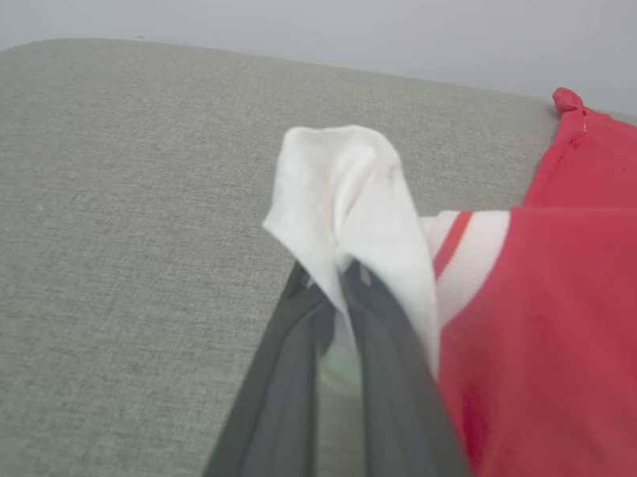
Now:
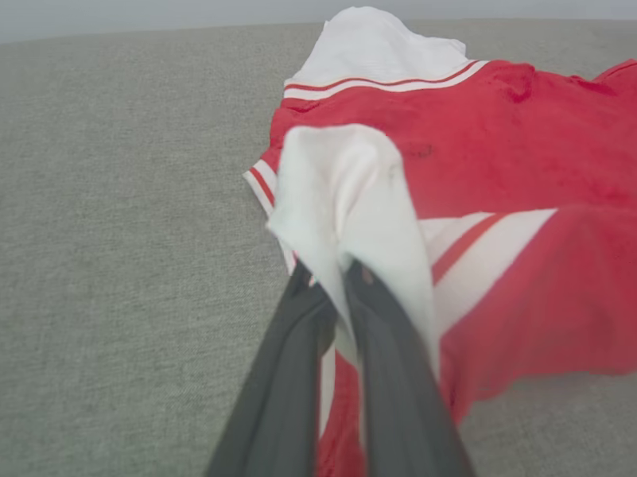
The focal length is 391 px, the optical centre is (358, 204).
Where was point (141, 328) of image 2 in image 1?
[205, 305]
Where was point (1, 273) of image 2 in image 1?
[98, 219]
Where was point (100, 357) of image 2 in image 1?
[160, 320]
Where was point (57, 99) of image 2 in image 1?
[188, 92]
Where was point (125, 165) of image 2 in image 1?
[231, 157]
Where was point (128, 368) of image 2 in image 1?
[182, 339]
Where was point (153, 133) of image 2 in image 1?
[262, 137]
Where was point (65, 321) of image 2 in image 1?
[139, 278]
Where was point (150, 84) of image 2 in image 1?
[269, 97]
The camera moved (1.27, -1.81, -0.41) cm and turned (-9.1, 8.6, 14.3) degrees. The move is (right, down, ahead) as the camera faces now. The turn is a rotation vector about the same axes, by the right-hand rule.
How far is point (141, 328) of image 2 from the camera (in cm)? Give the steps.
Match in image 1: (205, 305)
Lens distortion: small
With the camera's turn undone = (205, 305) rotated by (9.1, -8.6, -14.3) degrees = (164, 289)
Shift in y = 289 - 328 = -39 px
Pixels from centre = 289 - 204 = 85 px
Depth = (focal length * move down - pixels from centre * move ahead) / shift = (391 * (-1.81) - 85 * (-0.41)) / (-39) = (-707.71 - (-34.85)) / (-39) = -672.86 / (-39) = 17.3 cm
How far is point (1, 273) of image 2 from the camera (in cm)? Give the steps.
Match in image 1: (98, 219)
Lens distortion: too large to triangulate
Depth ~ 17.6 cm
